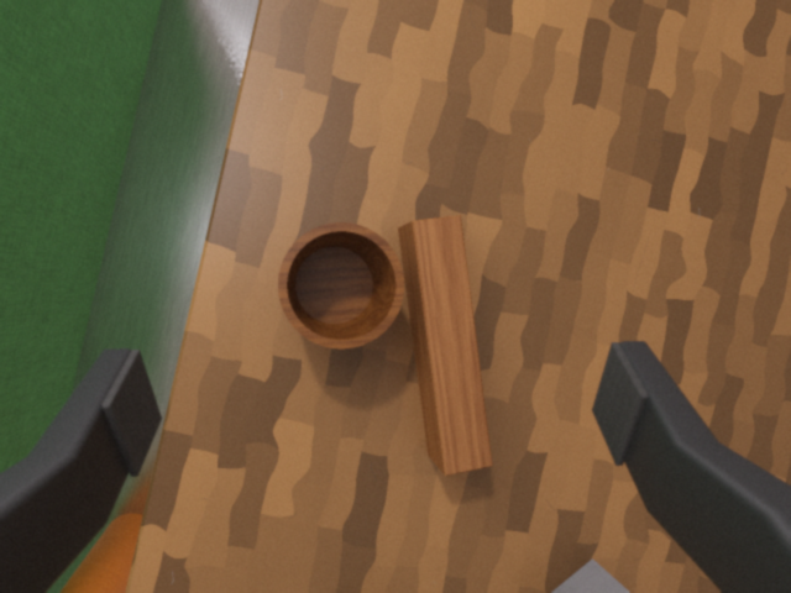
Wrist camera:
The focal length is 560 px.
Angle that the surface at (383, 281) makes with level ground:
83°
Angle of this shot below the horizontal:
79°
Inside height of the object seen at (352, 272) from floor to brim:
4.3 cm
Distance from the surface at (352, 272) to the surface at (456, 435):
10.5 cm
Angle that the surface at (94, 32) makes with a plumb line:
0°
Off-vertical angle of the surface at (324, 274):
90°
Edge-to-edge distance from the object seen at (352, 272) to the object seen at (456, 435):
1.2 cm
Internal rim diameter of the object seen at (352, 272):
5.2 cm
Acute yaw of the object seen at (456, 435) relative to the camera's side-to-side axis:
82°
